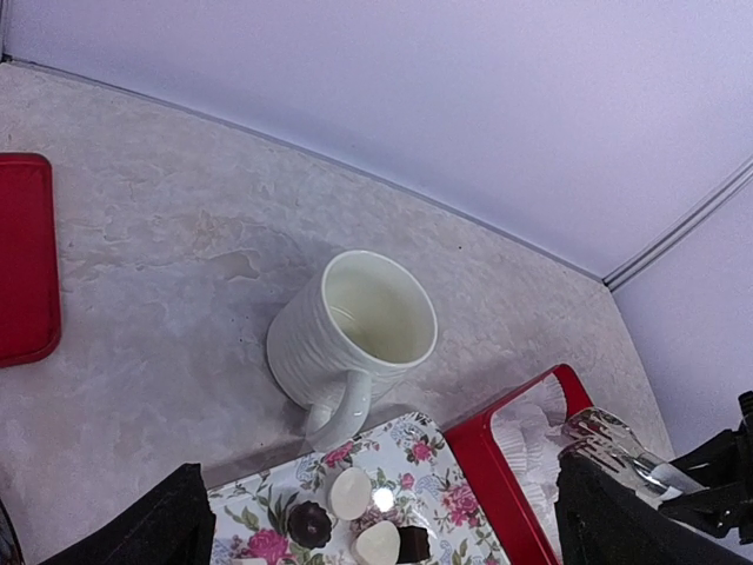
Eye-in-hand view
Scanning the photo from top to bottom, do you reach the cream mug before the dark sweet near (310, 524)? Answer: yes
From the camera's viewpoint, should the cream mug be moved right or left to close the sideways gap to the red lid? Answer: left
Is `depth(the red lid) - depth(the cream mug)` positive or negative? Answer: negative
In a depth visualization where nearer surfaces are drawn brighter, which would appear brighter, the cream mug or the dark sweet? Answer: the dark sweet
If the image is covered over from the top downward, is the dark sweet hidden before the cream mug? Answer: no
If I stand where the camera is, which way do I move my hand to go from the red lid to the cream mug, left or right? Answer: right
